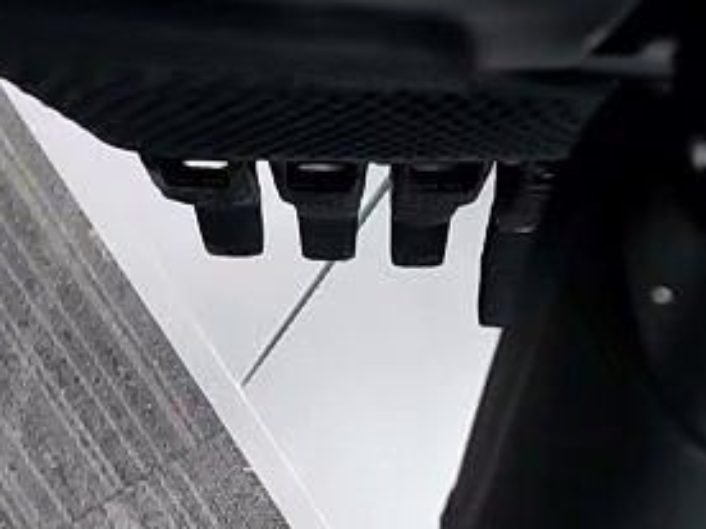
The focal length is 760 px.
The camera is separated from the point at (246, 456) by fifty-eight centimetres.
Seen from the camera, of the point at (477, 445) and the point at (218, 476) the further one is the point at (218, 476).
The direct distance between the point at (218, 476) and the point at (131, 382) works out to ten centimetres.
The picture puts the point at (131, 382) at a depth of fifty-nine centimetres.
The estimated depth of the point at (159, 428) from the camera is fifty-eight centimetres.
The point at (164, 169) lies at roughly twelve centimetres from the camera.
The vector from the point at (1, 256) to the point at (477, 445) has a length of sixty-one centimetres.
